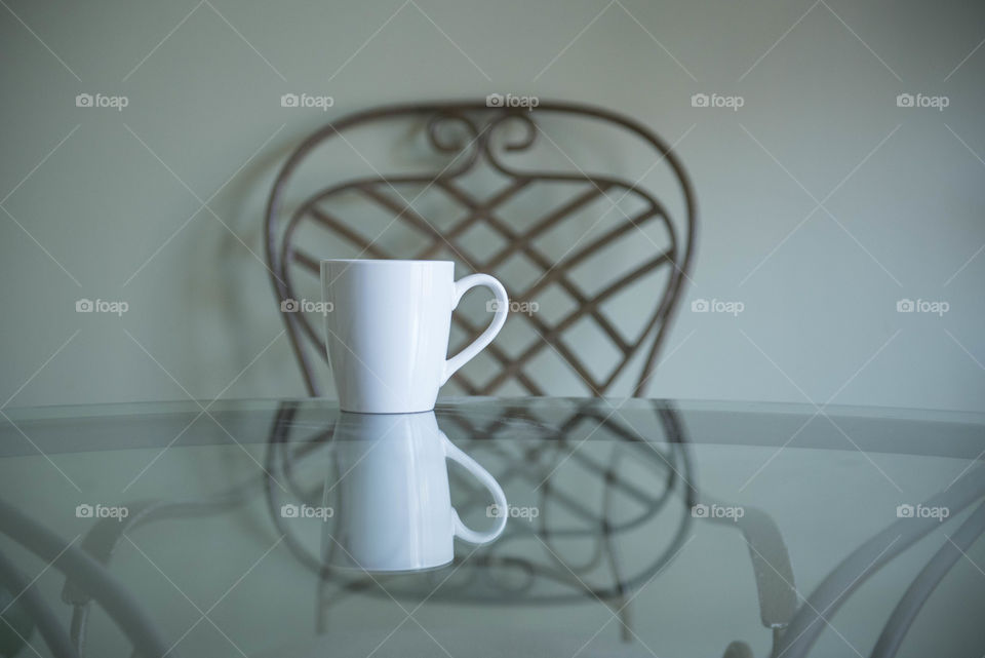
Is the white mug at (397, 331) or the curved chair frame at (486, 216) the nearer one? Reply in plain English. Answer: The white mug at (397, 331) and the curved chair frame at (486, 216) differ in depth, and the closer of them is the white mug.
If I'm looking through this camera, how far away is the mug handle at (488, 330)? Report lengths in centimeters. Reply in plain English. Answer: The camera sees the mug handle at (488, 330) at a depth of 91.9 centimeters.
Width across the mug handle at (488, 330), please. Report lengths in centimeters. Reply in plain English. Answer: The span of the mug handle at (488, 330) from edge to edge is 3.6 centimeters.
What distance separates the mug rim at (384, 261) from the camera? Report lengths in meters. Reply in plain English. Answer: Looking through the camera, the mug rim at (384, 261) is about 0.854 meters away.
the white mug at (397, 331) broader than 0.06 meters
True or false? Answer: True.
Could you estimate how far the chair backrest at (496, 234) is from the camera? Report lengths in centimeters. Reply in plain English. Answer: In camera coordinates, the chair backrest at (496, 234) has a depth of 145.0 centimeters.
